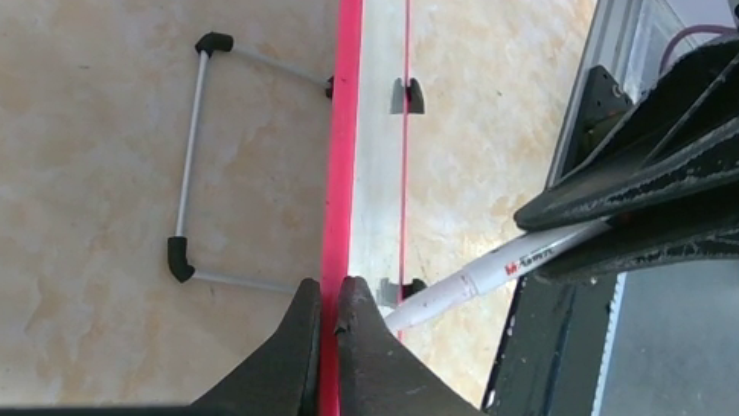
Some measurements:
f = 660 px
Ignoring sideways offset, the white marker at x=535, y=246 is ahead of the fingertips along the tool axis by 3 cm.
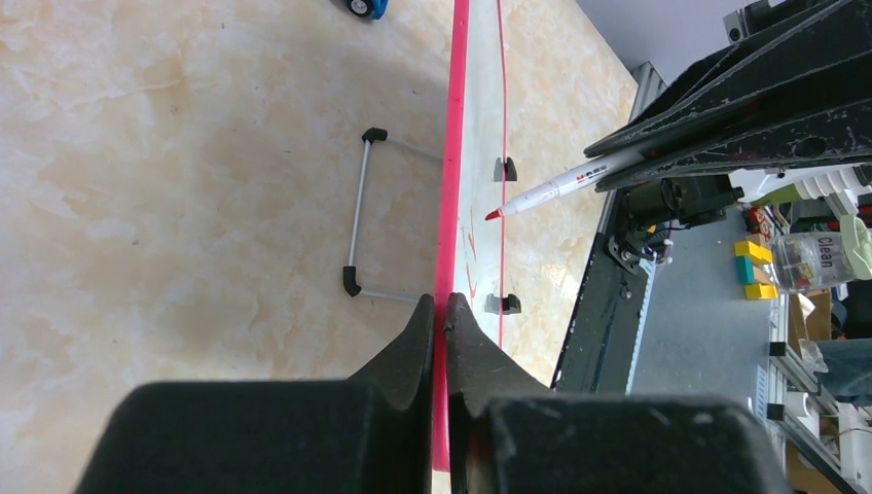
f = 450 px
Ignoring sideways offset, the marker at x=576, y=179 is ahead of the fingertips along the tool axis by 7 cm.
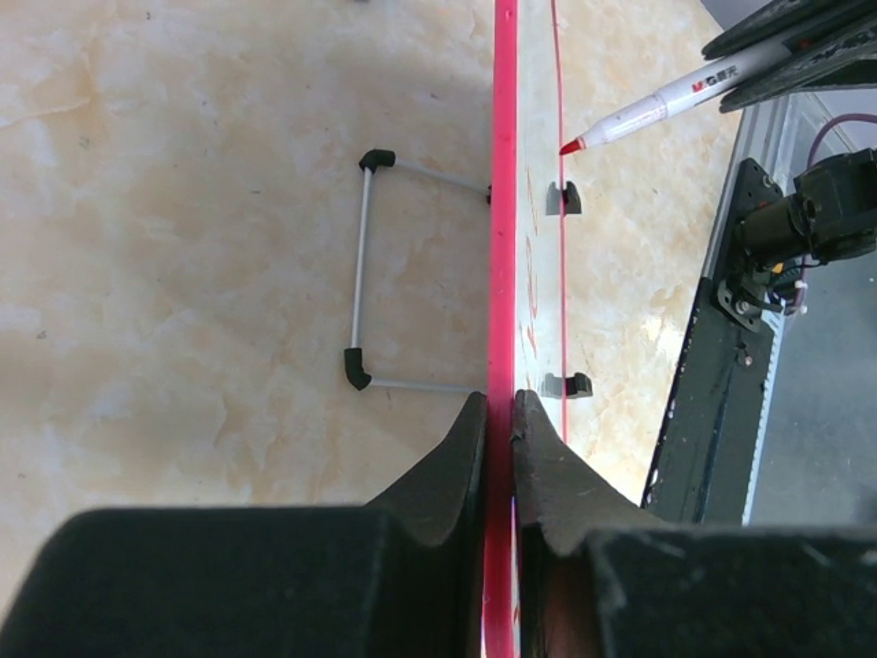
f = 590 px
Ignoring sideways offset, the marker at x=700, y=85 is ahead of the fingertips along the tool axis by 10 cm.
